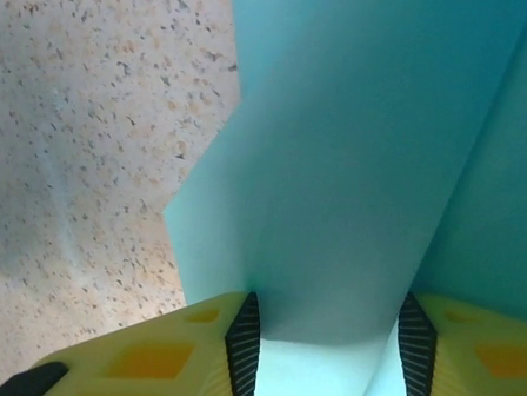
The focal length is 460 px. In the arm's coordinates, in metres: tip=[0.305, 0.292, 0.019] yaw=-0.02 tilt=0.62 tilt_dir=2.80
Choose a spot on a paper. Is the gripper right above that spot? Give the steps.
Paper: at (312, 204)
Spot straight below the gripper: (342, 302)
Offset right in the image ≈ -0.006 m
Offset up in the image ≈ 0.022 m
Image right, in the arm's axes = (cos(yaw), sin(yaw)) = (cos(-0.02), sin(-0.02)) = (1.000, -0.020)
Image up, in the arm's axes = (-sin(yaw), cos(yaw)) = (0.020, 1.000)
Move = offset right × image right + offset up × image up = -0.006 × (1.000, -0.020) + 0.022 × (0.020, 1.000) = (-0.006, 0.022) m
New position = tip + move = (0.305, 0.292) + (-0.006, 0.022) = (0.299, 0.314) m
Length of the move = √((-0.006)² + 0.022²) = 0.023 m
Lined up (within 0.02 m)? 0.023 ≥ 0.02, so no
